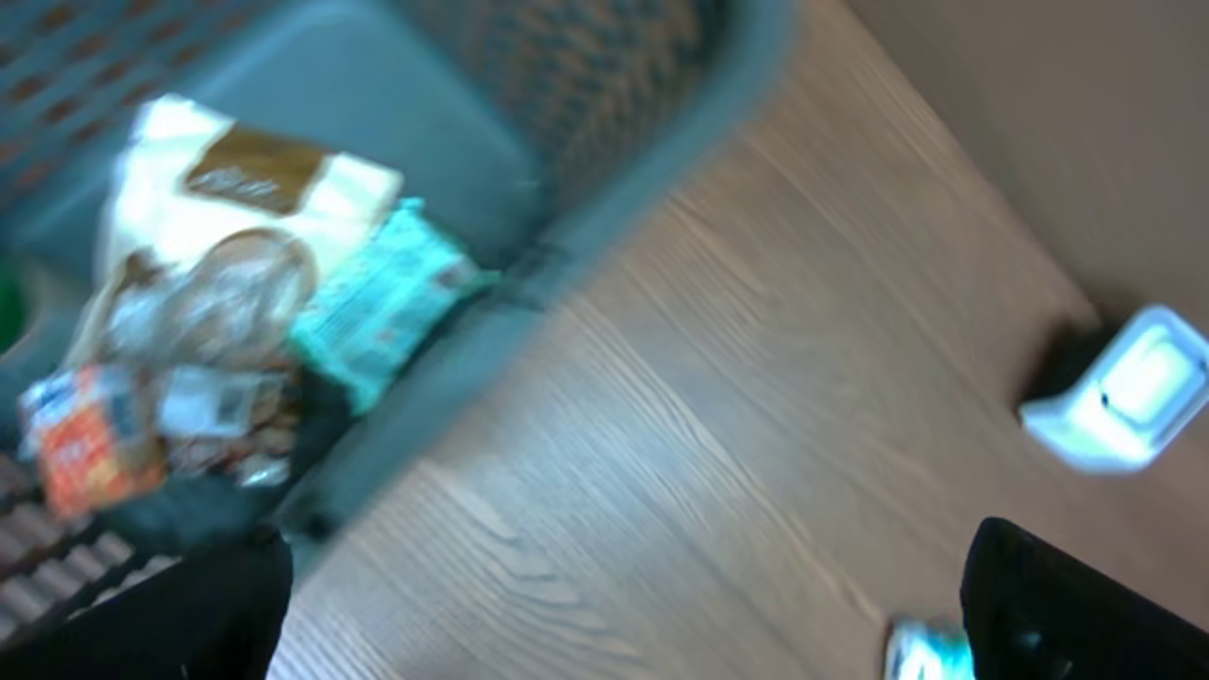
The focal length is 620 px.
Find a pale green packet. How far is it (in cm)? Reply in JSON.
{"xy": [391, 289], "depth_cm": 39.4}
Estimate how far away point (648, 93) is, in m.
0.291
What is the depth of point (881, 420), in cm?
53.4
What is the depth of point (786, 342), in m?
0.519
